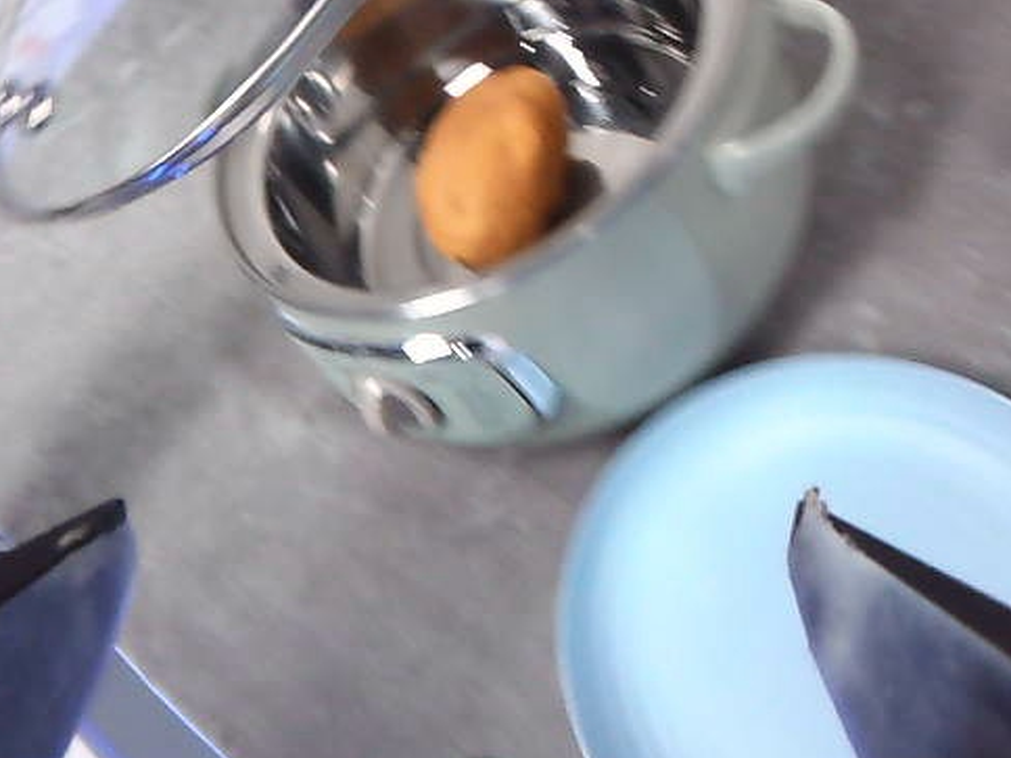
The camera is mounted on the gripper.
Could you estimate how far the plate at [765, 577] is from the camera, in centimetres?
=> It's about 36.0 cm away.
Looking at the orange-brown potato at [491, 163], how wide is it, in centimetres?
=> About 6.6 cm, judging by the image.
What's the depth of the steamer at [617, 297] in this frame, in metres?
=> Estimated at 0.335 m.
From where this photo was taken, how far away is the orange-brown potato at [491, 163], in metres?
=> Around 0.395 m.
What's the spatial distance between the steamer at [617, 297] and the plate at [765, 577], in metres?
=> About 0.124 m, straight-line.
